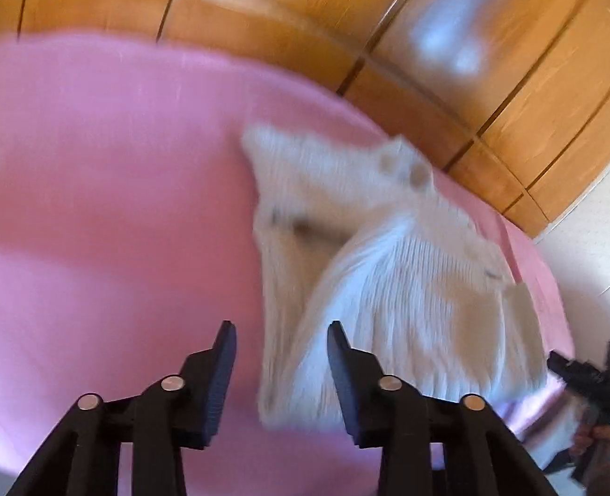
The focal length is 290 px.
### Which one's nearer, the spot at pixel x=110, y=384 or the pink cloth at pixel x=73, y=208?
The spot at pixel x=110, y=384

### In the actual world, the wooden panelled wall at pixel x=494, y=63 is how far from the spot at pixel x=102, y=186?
788 millimeters

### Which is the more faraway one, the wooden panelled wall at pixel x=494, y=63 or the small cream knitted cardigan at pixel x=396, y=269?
The wooden panelled wall

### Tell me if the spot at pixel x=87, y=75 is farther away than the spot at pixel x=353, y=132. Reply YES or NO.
NO

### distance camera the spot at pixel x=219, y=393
79 millimeters

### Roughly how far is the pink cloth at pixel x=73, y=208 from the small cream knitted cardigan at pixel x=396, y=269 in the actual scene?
260 millimeters

